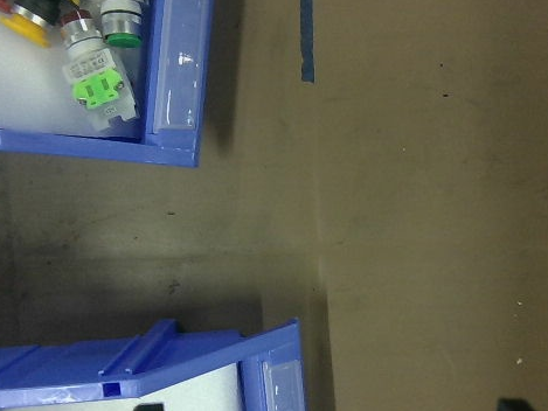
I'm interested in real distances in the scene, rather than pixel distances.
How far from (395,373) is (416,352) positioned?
0.025 metres

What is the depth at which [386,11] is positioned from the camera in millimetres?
428

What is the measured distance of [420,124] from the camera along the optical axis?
17.03 inches

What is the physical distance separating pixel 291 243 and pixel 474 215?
151 millimetres

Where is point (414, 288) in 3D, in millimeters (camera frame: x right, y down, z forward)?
(116, 69, 441)

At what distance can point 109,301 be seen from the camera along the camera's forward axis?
1.487 ft

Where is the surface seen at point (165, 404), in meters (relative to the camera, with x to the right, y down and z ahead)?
(-0.088, 0.162, 0.438)

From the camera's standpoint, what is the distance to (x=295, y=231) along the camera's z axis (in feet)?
1.452

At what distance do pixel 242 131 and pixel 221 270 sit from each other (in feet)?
0.378

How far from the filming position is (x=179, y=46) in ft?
1.204

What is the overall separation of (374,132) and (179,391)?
10.34 inches

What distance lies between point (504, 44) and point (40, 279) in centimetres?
42.3

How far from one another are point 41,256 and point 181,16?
231 millimetres

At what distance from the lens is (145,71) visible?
401 millimetres

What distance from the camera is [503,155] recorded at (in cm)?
43.1

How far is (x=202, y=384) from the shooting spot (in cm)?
43.6

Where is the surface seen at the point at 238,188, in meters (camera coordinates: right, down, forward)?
(-0.028, -0.014, 0.442)

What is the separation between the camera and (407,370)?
0.446 meters
